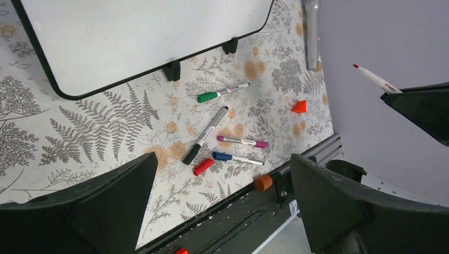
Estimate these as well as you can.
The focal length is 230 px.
1. How far must the end effector move forward until its tips are level with the whiteboard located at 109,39?
A) 27.9 cm
B) 15.9 cm
B)
2. Along the approach axis only, how far from the fingertips to the white marker located at 382,84?
A) 22.6 cm
B) 14.0 cm
C) 36.3 cm
B)
3. Is the arm lined up on the whiteboard, give or take 5 cm?
A) No
B) Yes
A)
4. What side-to-side motion aligns the claw with the white marker located at 382,84?
A) 19.6 cm to the left
B) 19.6 cm to the right
B)
